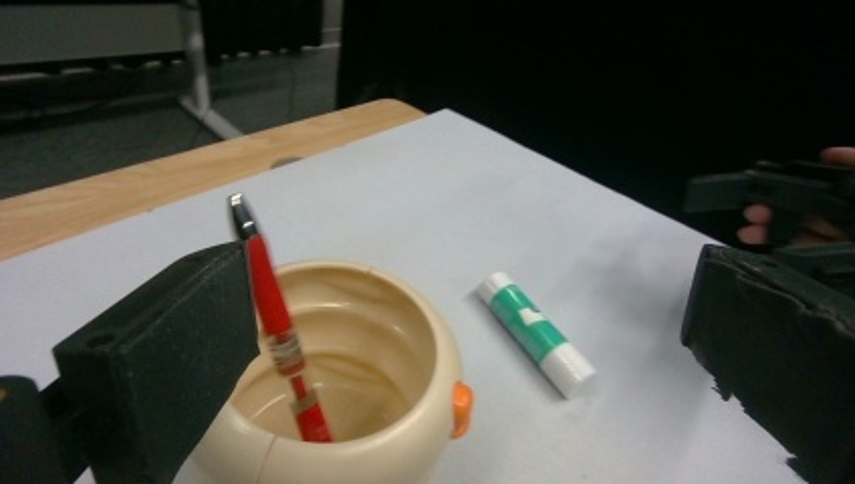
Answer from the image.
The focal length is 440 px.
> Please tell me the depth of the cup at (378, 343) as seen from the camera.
~211 millimetres
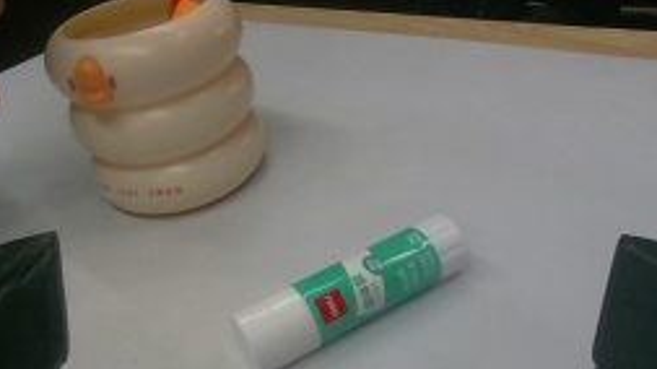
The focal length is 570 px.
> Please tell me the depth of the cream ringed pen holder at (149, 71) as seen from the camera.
~256 millimetres
